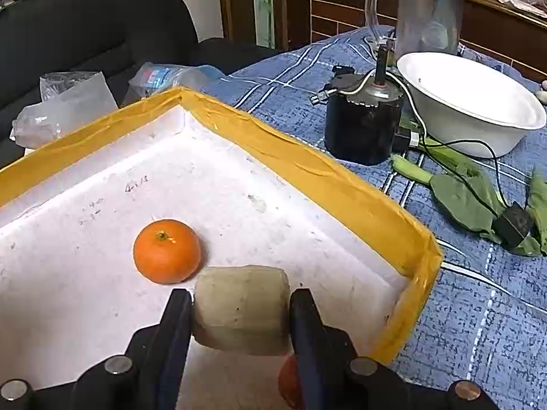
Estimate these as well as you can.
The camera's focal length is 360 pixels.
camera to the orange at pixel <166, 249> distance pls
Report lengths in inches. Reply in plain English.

From the viewpoint of this photo, the orange at pixel <166, 249> is 7 in away.

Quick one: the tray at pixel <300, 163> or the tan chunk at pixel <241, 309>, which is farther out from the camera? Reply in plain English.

Depth comparison of the tan chunk at pixel <241, 309> and the tray at pixel <300, 163>: the farther is the tray.

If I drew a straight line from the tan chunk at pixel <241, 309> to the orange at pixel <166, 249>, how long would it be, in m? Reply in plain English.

The Euclidean distance from the tan chunk at pixel <241, 309> to the orange at pixel <166, 249> measures 0.08 m.

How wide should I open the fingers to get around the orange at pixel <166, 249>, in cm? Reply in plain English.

The physical width of the orange at pixel <166, 249> comes out to 4 cm.

